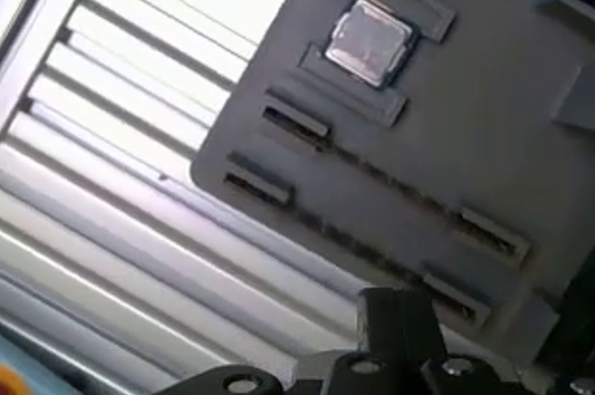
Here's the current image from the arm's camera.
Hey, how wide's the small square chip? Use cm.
3.5 cm
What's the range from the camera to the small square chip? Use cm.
36.0 cm
